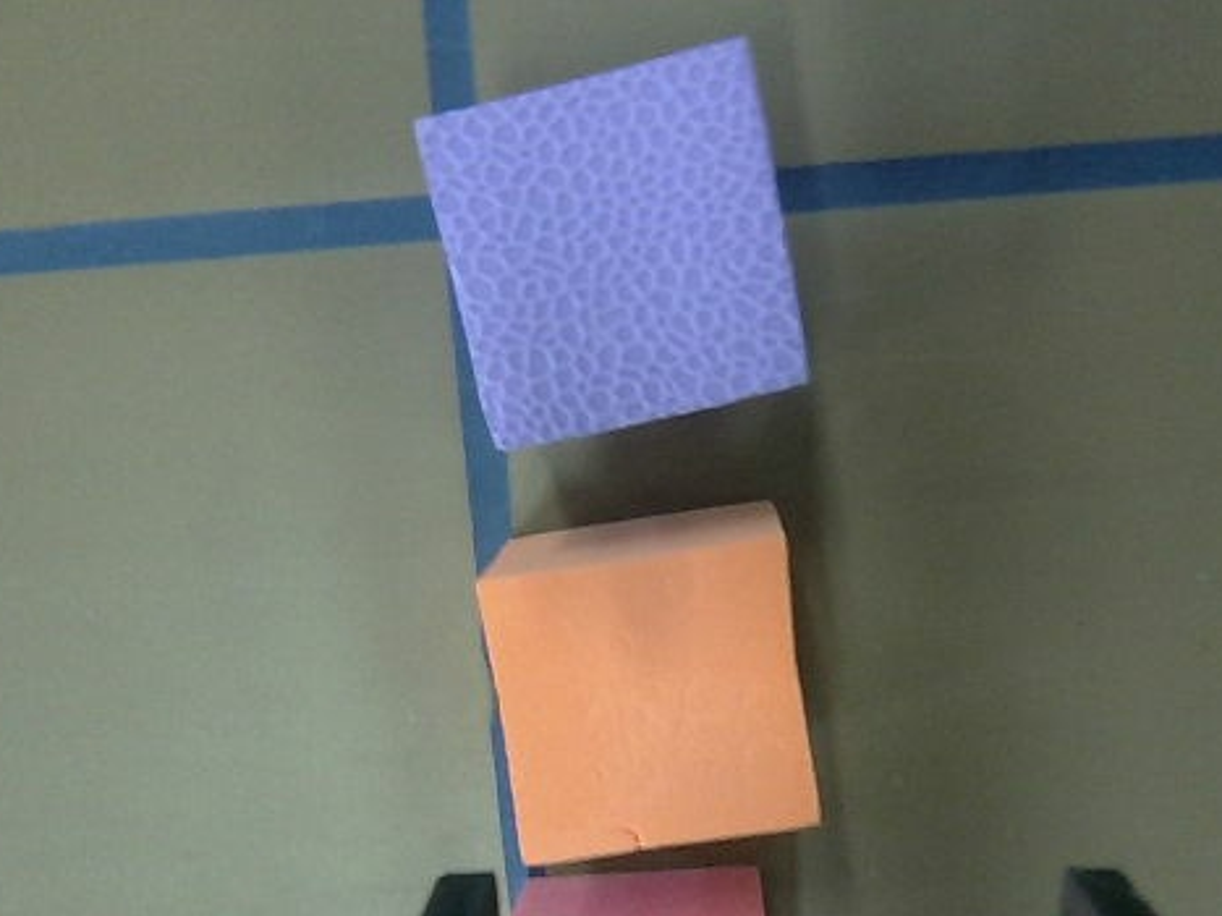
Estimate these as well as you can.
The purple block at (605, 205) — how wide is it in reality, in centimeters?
5.8 centimeters, roughly.
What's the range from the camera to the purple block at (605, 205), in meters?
0.213 meters, roughly.
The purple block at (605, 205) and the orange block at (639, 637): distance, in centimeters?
Around 8.0 centimeters, point to point.
